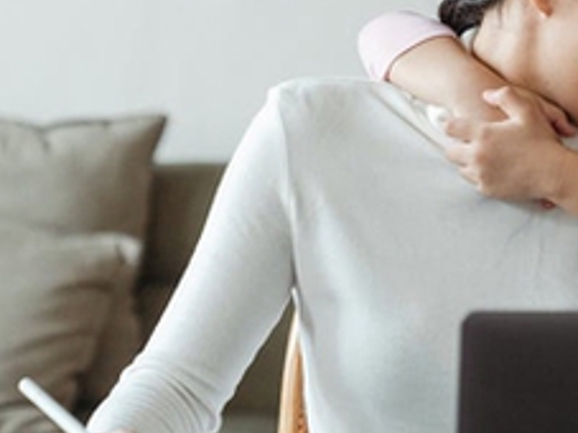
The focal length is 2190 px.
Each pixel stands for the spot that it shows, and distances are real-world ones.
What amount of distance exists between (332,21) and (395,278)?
1.99 meters

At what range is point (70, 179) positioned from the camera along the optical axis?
334 centimetres

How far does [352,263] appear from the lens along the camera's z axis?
1704 mm

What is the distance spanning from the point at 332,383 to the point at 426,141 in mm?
205

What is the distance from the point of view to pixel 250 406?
3.35 m

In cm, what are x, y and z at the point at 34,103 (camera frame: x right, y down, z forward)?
(-43, -19, 374)

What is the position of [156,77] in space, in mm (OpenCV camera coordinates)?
(-223, -234, 3709)

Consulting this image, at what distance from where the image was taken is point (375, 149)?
68.2 inches

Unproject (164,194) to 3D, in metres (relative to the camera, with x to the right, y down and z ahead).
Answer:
(-0.19, -0.03, 3.44)

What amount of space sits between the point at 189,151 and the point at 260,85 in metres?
0.17

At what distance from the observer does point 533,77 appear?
1751 mm

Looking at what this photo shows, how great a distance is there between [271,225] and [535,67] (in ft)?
0.82

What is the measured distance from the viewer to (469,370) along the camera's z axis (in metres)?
1.12

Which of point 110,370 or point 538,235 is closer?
point 538,235

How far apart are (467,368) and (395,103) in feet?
2.14

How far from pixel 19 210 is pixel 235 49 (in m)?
0.53

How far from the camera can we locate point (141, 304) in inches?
135

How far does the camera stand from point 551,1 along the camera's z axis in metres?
1.72

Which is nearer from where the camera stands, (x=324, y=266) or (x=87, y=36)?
(x=324, y=266)

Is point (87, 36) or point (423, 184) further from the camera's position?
point (87, 36)

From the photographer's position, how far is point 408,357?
1.68 m
